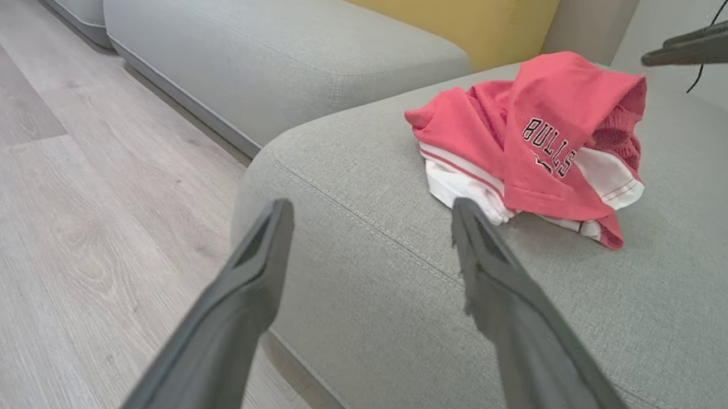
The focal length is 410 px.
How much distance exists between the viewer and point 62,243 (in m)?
0.751

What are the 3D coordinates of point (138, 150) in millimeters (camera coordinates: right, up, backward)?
(-564, 137, -1025)

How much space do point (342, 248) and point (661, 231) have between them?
0.335m

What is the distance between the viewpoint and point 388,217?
398mm

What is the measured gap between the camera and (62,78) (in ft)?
4.213

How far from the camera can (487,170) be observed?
1.222 ft

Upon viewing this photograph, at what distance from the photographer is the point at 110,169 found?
0.948 meters

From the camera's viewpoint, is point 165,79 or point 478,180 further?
point 165,79

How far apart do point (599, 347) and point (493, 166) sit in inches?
6.58

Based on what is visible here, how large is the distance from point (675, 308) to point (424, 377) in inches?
8.81

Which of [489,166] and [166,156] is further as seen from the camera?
[166,156]

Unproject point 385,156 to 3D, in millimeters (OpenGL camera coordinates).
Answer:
(23, 55, -456)

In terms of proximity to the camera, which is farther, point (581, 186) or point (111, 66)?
point (111, 66)

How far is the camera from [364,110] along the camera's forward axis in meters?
0.563

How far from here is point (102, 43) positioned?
1.472m

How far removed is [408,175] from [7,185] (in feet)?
2.916

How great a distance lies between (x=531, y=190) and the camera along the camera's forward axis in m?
0.345
